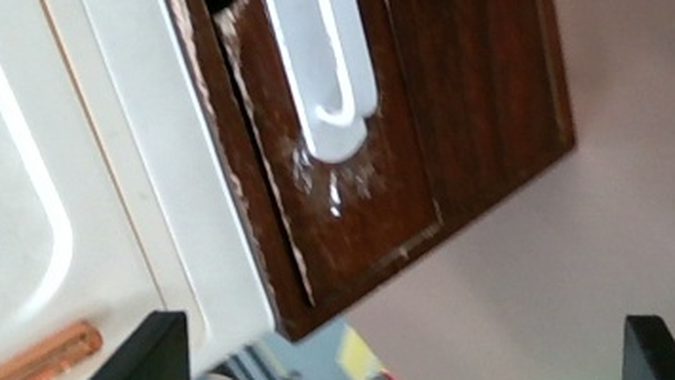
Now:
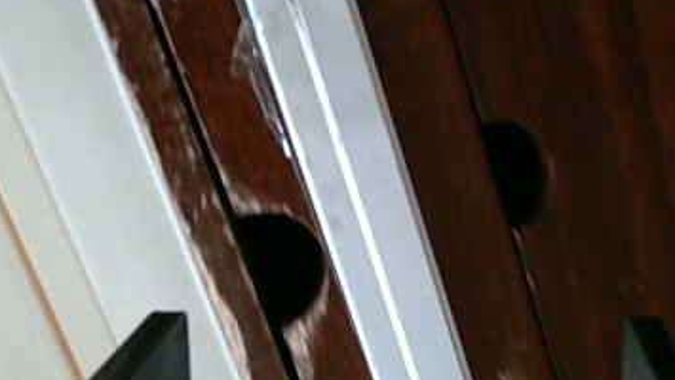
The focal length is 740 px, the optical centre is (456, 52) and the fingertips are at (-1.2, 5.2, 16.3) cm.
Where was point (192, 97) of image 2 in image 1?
out of view
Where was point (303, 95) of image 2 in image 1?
out of view
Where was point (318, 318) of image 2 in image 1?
[242, 7]
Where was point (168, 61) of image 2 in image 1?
out of view
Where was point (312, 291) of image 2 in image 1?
out of view
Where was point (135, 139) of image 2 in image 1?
out of view
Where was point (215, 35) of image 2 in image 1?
out of view
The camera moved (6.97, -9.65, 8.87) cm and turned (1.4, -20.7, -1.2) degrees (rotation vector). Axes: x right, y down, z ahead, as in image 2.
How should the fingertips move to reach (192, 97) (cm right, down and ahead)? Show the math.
Same point in image 1: out of view, so can't triangulate
Depth by eye ≈ 21.1 cm
Right of the camera = (x − centre x) × depth / focal length = (192 − 456) × 21.1 / 740 = -7.5 cm
Down from the camera = (y − centre y) × depth / focal length = (97 − 52) × 21.1 / 740 = 1.3 cm
From the fingertips = (right, down, depth) − fingertips = (-7.5, 1.3, 21.1) − (-1.2, 5.2, 16.3) = (-6.3, -3.9, 4.8) cm
Between the fingers? no
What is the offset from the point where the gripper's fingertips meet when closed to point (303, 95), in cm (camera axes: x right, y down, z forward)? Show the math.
Same point in image 1: out of view, so can't triangulate
Depth by eye ≈ 21.3 cm
Right of the camera = (x − centre x) × depth / focal length = (303 − 456) × 21.3 / 740 = -4.4 cm
Down from the camera = (y − centre y) × depth / focal length = (95 − 52) × 21.3 / 740 = 1.2 cm
From the fingertips = (right, down, depth) − fingertips = (-4.4, 1.2, 21.3) − (-1.2, 5.2, 16.3) = (-3.2, -4.0, 5.0) cm
Between the fingers? no
